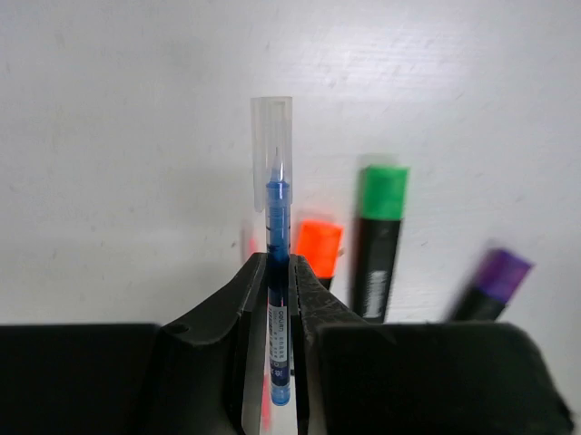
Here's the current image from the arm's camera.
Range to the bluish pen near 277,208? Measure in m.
0.136 metres
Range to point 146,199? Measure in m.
0.220 metres
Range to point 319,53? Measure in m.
0.216 metres
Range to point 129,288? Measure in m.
0.228 metres
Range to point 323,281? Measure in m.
0.227 metres
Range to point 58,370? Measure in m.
0.031 metres
